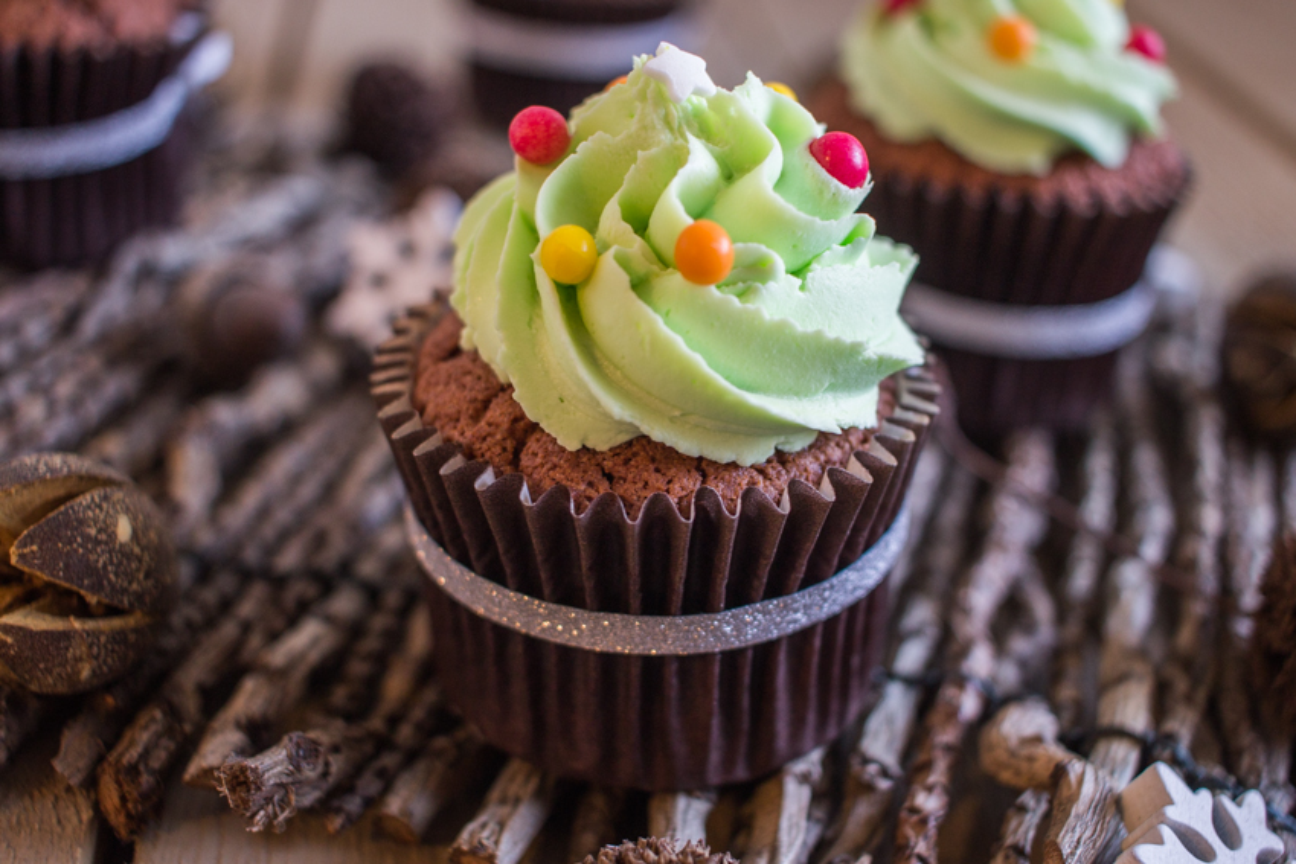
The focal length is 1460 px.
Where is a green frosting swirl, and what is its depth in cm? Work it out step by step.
Position in the image: (667, 322)
Edge pixels: (456, 244), (909, 331)
Apparent size = sqrt((909 - 456)^2 + (331 - 244)^2) = 461 px
Physical size ≈ 5.2 cm
Distance from the camera = focal length * physical size / apparent size = 1460 * 5.2 / 461 = 16.5 cm
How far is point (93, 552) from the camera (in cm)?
17.2
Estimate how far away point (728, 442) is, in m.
0.16
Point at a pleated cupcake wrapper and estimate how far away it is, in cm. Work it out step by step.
Position in the image: (651, 581)
Edge pixels: (432, 590), (880, 636)
Apparent size = sqrt((880 - 432)^2 + (636 - 590)^2) = 450 px
Physical size ≈ 5.3 cm
Distance from the camera = focal length * physical size / apparent size = 1460 * 5.3 / 450 = 17.2 cm
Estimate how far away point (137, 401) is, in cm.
24.4
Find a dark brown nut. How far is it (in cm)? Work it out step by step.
Position in the image: (241, 316)
Edge pixels: (197, 368), (285, 262)
Apparent size = sqrt((285 - 197)^2 + (368 - 262)^2) = 138 px
Physical size ≈ 2.3 cm
Distance from the camera = focal length * physical size / apparent size = 1460 * 2.3 / 138 = 24.3 cm
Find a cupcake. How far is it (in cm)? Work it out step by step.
Position in the image: (660, 436)
Edge pixels: (636, 784), (691, 58)
Apparent size = sqrt((691 - 636)^2 + (784 - 58)^2) = 728 px
Physical size ≈ 8.3 cm
Distance from the camera = focal length * physical size / apparent size = 1460 * 8.3 / 728 = 16.6 cm
